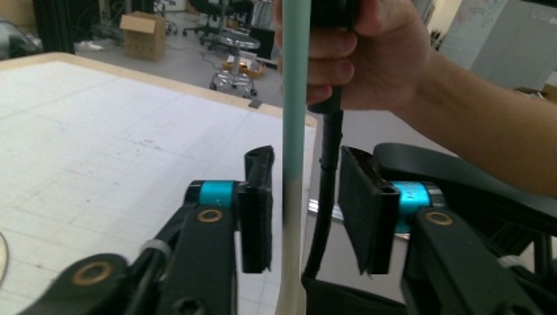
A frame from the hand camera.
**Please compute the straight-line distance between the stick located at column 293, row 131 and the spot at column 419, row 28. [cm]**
15.1 cm

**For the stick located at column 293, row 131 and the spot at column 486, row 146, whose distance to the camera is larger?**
the spot at column 486, row 146

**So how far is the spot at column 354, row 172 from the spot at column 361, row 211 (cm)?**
1.4 cm

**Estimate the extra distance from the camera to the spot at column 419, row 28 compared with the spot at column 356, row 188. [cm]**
9.3 cm

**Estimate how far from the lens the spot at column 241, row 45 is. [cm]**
211.8 cm

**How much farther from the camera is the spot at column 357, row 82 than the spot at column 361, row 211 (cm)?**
12.4 cm

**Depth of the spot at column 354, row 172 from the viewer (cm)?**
9.5 cm

